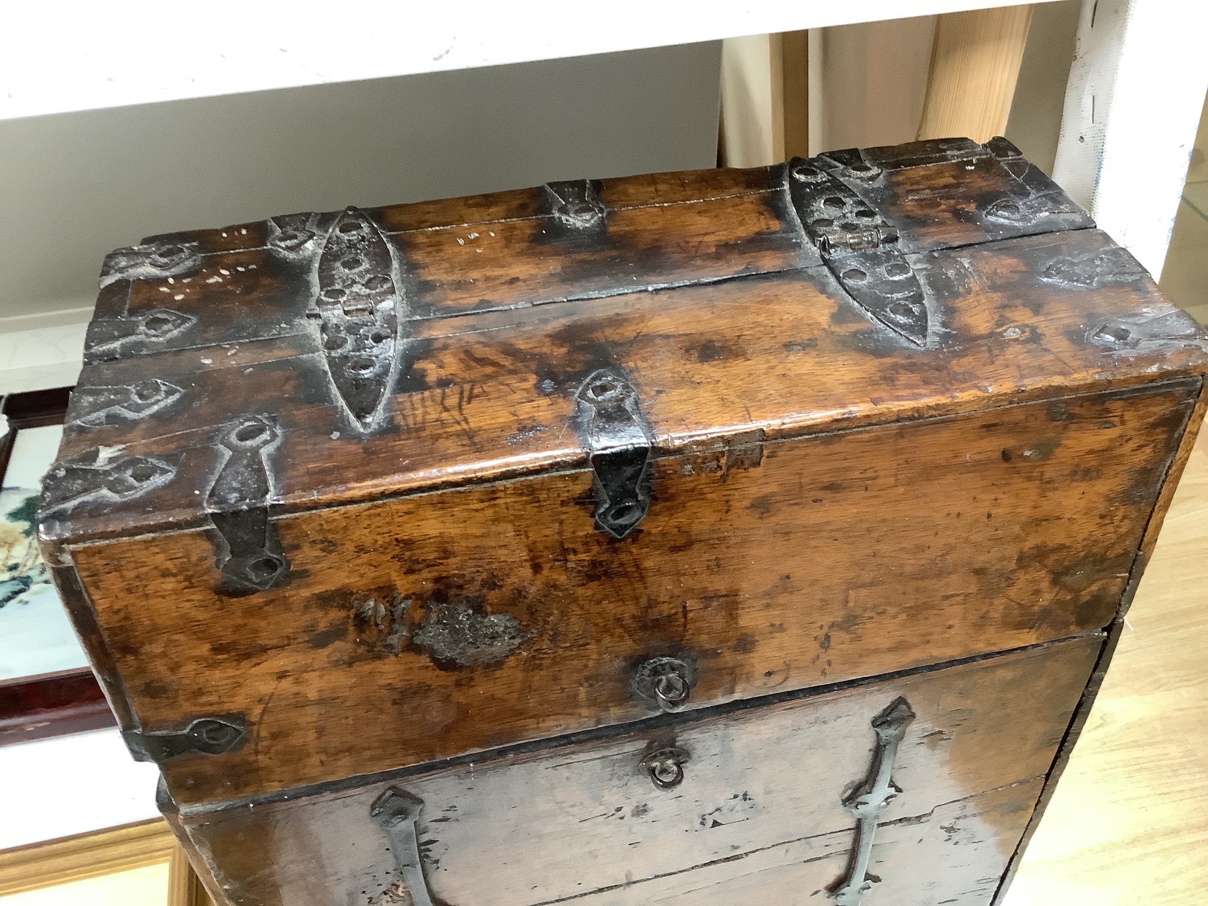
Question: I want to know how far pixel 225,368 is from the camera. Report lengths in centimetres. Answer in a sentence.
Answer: The z-distance from the camera to pixel 225,368 is 78 centimetres.

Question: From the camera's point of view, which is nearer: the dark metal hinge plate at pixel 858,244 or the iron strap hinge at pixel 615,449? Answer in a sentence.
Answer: Of the two, the dark metal hinge plate at pixel 858,244 and the iron strap hinge at pixel 615,449, the one nearest the camera is the iron strap hinge.

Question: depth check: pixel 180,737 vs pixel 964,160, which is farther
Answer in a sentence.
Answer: Of the two, pixel 180,737 and pixel 964,160, the farther is pixel 964,160.

